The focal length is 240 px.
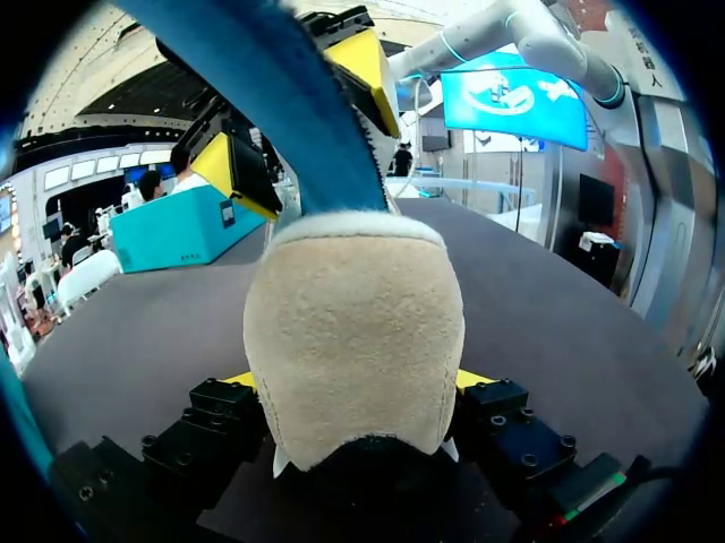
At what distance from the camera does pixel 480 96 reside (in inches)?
42.45

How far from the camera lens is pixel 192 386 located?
136mm

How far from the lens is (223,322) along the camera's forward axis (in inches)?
8.38

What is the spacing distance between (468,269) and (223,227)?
0.442 m

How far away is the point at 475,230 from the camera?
48.2cm

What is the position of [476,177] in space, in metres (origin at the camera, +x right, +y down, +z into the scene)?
(2.219, -1.914, 3.908)

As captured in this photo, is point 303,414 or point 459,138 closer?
point 303,414

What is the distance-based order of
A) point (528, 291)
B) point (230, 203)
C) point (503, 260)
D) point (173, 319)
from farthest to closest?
point (230, 203)
point (503, 260)
point (528, 291)
point (173, 319)

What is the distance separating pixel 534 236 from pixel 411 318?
80.90 inches

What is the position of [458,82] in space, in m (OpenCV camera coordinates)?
(0.654, -1.303, 1.098)

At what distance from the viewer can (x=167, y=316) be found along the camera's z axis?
219mm

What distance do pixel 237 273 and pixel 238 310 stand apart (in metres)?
0.114

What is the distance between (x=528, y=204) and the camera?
2.039 m

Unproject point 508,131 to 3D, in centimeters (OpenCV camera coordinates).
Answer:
(94.5, -93.0, 110.4)

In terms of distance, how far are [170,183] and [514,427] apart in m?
7.054

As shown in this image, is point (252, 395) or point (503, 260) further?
point (503, 260)

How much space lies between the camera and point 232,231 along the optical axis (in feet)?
1.490

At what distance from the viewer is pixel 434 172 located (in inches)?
191.91

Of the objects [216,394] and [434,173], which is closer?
[216,394]

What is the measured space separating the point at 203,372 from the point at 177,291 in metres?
0.200

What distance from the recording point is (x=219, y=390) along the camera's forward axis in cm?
6.6

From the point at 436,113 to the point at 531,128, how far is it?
4926 millimetres

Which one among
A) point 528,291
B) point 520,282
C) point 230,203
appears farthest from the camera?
point 230,203
